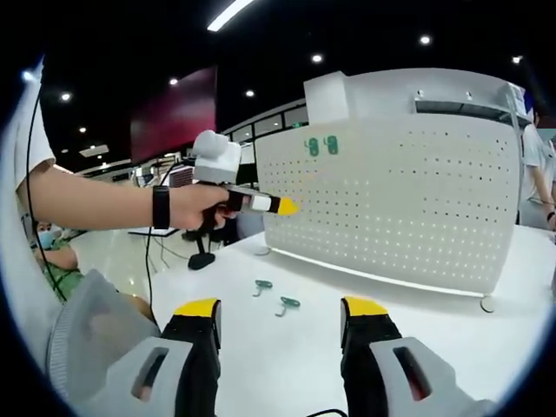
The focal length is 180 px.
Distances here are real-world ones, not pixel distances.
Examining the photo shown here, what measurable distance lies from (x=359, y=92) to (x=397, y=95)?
24.50 inches

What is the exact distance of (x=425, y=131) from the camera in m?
0.24

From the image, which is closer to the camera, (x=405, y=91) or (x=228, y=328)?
(x=228, y=328)

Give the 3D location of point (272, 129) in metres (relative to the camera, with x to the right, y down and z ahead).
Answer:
(-0.209, -2.131, 4.193)

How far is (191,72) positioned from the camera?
56.1cm

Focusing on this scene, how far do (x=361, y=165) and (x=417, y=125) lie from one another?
0.15 meters

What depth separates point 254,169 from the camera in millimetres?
3057

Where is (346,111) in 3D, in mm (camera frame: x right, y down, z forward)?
(941, -1491, 2224)

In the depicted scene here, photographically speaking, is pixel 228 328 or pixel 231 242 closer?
pixel 228 328

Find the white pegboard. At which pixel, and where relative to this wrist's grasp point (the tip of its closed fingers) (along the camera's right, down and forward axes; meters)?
(408, 200), offset (0.243, -0.085, 0.173)

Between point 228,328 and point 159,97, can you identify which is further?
point 159,97

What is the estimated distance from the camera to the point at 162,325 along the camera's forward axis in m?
0.27

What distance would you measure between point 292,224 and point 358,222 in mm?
200

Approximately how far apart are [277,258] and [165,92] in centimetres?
90.1

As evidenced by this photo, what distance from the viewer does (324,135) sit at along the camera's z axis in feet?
1.28

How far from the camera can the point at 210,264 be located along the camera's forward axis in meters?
0.54

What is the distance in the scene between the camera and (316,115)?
8.356 feet

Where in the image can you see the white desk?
[434, 334]

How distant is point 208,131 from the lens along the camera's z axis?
0.741 ft
